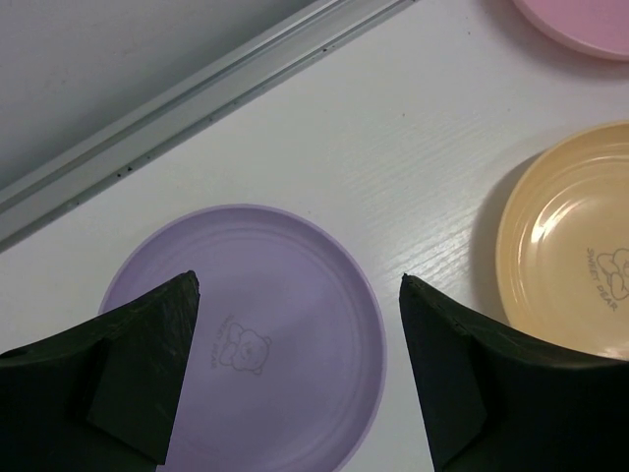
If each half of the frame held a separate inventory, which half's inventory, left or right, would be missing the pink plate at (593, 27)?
left
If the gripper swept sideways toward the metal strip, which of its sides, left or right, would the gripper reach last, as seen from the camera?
left
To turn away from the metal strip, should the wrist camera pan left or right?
right
